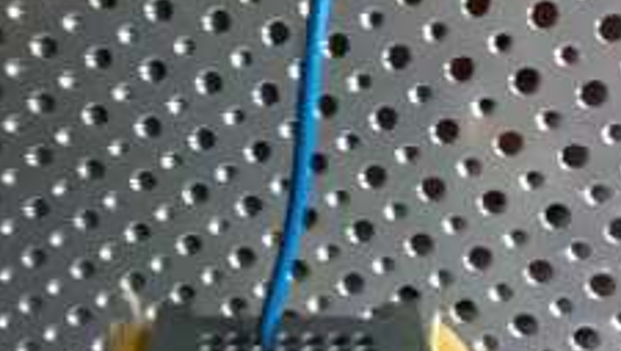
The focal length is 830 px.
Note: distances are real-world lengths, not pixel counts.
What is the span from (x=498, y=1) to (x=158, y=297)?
15.7 centimetres

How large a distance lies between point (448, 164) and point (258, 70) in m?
0.070

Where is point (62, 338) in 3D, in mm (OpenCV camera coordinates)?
(-98, 64, 320)

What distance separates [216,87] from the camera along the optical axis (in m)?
0.286

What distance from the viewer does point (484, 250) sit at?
285 mm

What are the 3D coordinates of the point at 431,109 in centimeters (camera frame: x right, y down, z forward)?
(3.9, -2.1, 27.2)

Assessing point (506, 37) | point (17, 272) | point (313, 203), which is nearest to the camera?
point (506, 37)

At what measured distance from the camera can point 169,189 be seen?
29.5 cm

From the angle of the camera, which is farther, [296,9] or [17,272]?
[17,272]

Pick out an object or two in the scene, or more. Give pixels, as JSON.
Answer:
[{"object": "blue cable", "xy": [304, 117]}]

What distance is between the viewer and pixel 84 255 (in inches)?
12.12

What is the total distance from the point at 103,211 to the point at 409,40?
12.5 centimetres

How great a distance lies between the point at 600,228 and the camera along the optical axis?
0.272 m

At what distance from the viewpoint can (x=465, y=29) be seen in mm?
264

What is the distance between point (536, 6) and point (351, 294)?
113 mm

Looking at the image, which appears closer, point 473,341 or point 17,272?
point 473,341

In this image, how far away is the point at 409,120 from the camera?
0.274 metres

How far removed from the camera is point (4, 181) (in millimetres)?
306
